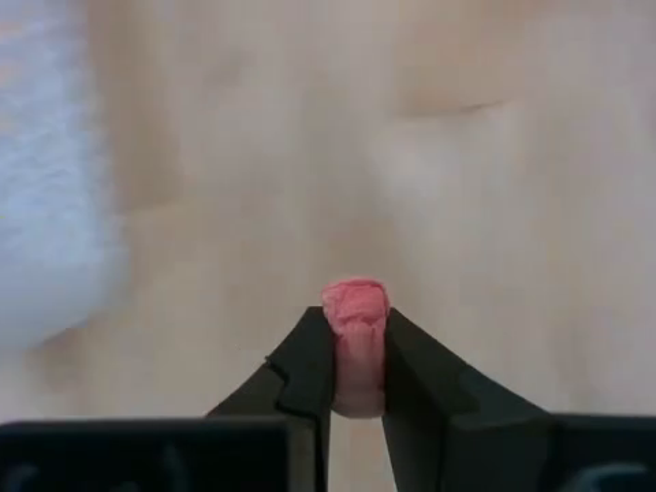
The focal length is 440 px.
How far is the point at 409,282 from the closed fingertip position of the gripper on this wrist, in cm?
6.6

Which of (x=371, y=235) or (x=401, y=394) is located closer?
(x=401, y=394)

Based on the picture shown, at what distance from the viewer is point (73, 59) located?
0.177m

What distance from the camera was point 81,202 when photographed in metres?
0.174

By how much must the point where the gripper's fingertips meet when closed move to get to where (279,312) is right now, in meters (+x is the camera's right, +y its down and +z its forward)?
(-0.025, 0.006, 0.063)

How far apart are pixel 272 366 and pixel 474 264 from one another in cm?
11.6

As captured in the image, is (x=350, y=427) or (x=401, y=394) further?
(x=350, y=427)

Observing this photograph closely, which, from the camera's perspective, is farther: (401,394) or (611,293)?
(611,293)

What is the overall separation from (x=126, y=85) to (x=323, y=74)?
0.263ft

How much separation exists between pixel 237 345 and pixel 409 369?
112mm

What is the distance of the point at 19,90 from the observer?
17.1cm

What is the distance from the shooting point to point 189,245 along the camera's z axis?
0.175 metres

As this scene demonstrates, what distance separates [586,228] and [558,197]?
0.016 metres

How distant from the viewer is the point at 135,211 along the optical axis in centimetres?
17.6

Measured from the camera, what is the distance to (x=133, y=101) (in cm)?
17.6

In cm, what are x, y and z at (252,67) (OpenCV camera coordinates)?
(-3.0, -7.0, 17.4)

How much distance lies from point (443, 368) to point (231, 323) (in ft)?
0.380

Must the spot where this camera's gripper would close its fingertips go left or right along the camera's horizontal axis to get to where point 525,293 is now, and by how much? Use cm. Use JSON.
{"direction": "right", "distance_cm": 6.8}

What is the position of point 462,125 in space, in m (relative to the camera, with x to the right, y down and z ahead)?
(0.051, -0.046, 0.170)

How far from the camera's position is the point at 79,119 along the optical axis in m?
0.176

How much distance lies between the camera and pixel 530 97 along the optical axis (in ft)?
0.552

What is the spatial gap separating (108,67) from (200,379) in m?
0.132

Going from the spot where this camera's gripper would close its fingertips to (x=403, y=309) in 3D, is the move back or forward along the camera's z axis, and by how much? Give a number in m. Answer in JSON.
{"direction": "forward", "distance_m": 0.061}

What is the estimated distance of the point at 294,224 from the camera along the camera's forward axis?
0.173 meters

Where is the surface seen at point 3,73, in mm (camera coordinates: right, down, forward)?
(-129, -69, 169)
